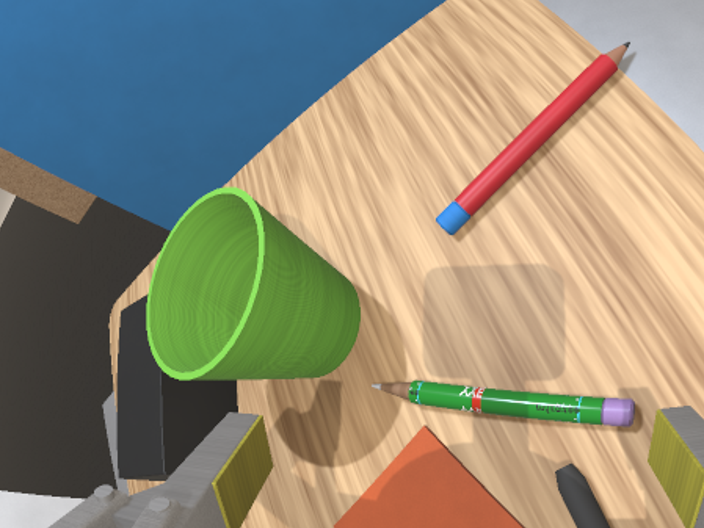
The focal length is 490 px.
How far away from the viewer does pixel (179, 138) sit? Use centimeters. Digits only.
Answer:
57.2
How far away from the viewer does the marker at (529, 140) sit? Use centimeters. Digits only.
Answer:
20.4
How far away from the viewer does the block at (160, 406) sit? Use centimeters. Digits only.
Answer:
23.5
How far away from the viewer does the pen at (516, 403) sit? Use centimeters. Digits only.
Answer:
17.1
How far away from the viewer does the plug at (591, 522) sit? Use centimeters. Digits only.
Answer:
13.9
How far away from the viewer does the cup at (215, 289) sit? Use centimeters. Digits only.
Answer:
24.8
